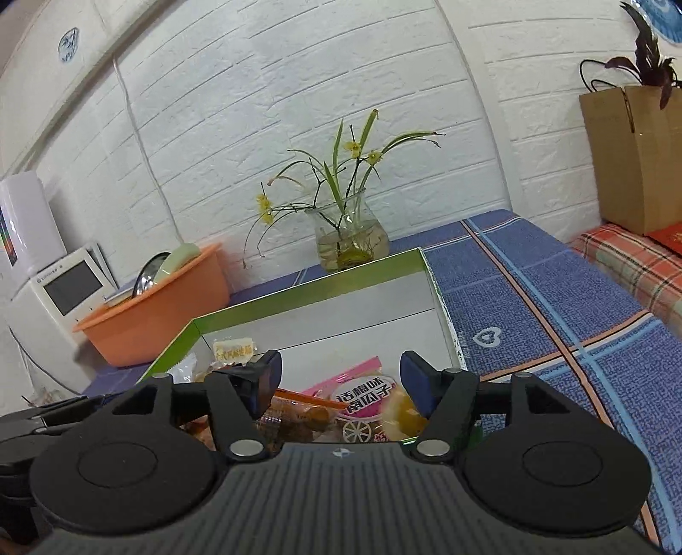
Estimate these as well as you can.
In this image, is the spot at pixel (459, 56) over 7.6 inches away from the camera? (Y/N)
Y

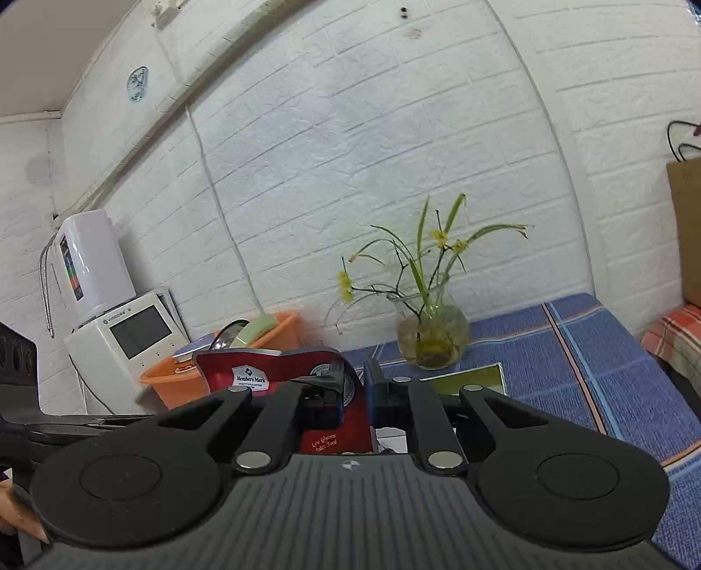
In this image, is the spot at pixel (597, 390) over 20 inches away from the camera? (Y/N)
N

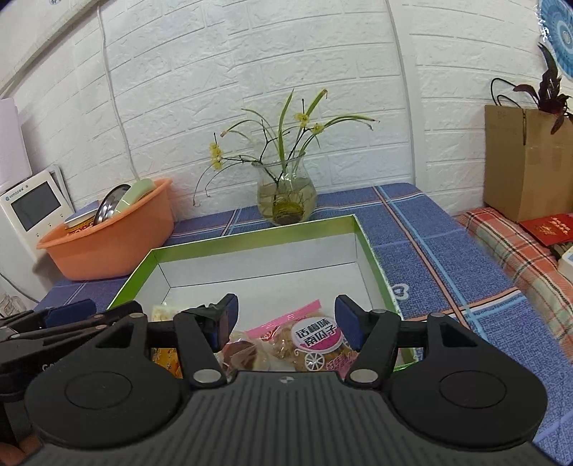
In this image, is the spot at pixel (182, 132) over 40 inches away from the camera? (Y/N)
N

